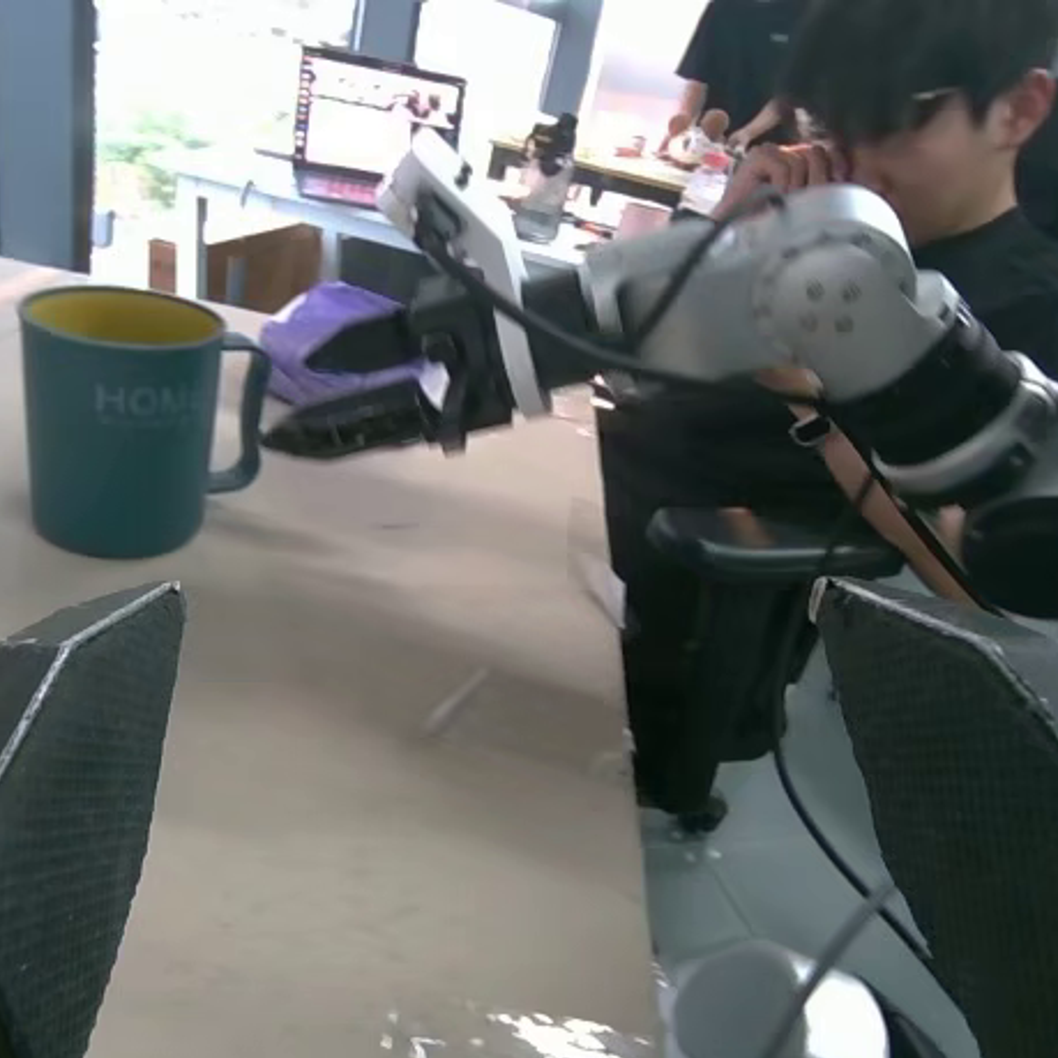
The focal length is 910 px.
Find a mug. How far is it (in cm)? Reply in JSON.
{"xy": [121, 358], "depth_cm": 31.1}
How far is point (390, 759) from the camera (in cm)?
28.8
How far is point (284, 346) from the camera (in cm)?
50.3
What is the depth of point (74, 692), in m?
0.072
